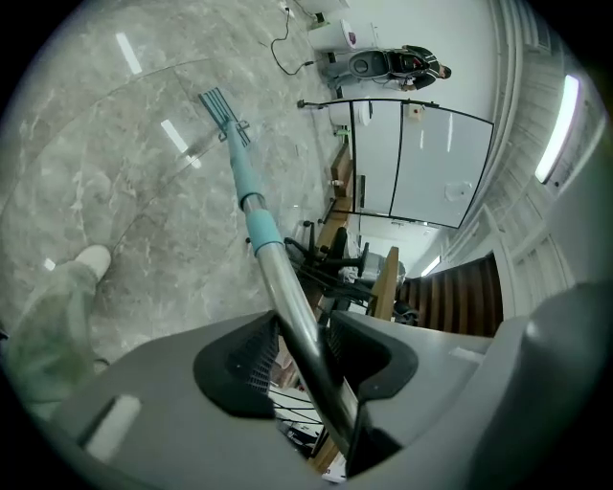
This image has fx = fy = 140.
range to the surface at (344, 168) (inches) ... 82.1
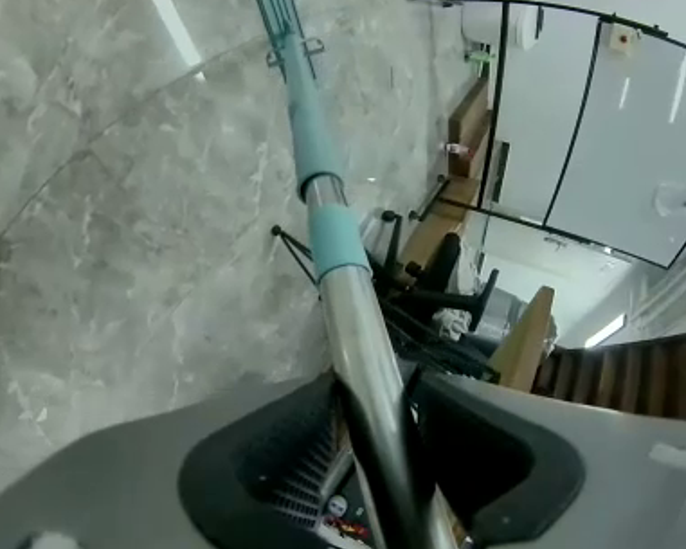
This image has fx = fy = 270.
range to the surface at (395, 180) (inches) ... 53.2
